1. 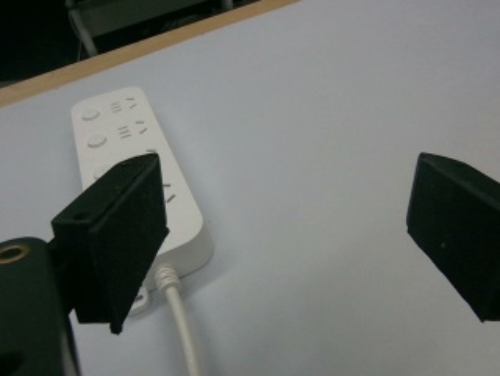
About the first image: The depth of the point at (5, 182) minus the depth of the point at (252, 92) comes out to -6.4 cm.
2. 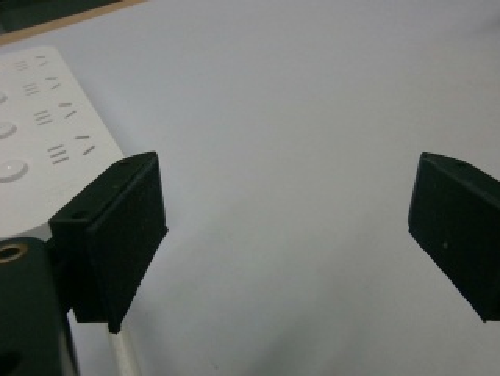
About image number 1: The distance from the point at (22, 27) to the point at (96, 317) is 200.6 cm.
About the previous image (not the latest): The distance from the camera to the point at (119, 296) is 8.0 cm.
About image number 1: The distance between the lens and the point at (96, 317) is 7.8 cm.
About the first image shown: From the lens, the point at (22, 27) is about 161.8 cm away.
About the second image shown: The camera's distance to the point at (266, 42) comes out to 34.7 cm.
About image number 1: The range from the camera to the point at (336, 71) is 38.6 cm.
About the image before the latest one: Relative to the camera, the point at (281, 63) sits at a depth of 41.1 cm.
